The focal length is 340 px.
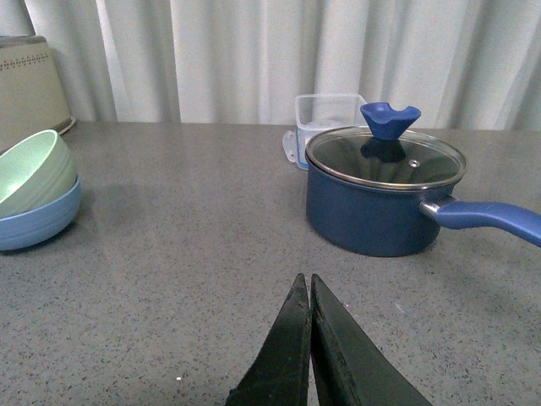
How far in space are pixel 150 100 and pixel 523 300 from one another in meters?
0.744

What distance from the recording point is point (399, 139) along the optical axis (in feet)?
1.267

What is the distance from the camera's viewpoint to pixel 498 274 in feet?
1.095

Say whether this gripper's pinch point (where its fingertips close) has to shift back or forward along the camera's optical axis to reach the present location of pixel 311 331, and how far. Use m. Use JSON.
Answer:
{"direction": "back", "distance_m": 0.018}

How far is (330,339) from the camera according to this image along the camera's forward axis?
0.237 feet

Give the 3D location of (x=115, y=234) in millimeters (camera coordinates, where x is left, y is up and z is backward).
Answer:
(182, -32, -392)

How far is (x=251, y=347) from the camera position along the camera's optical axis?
26.1 cm

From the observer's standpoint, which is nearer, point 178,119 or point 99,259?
point 99,259

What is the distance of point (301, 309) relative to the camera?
0.269 feet

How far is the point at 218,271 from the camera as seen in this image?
0.336 metres

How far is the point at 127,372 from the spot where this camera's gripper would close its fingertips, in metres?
0.207

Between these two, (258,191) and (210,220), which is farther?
(258,191)

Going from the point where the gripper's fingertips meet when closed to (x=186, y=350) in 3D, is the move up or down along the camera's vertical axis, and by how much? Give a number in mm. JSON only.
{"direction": "down", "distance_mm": 89}

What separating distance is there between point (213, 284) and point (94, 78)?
25.61 inches

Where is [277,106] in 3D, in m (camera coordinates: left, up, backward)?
(-0.015, 0.221, -0.737)

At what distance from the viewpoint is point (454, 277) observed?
1.079 feet

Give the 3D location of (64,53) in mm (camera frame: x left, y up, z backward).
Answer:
(432, 321, -697)

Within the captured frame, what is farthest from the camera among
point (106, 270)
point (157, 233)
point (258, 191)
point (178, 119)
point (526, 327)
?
point (178, 119)

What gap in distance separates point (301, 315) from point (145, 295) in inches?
10.45

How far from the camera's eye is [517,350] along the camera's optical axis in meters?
0.259

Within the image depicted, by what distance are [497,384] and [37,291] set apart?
1.280ft

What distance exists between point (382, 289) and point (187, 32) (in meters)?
0.616

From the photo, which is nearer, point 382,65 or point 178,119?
point 382,65

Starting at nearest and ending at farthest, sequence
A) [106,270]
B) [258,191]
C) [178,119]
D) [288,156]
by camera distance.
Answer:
[106,270] < [258,191] < [288,156] < [178,119]

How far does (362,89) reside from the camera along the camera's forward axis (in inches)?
28.45

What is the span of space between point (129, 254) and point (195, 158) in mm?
267

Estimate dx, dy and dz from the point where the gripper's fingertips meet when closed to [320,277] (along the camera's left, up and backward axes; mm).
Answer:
(-41, -47, -229)
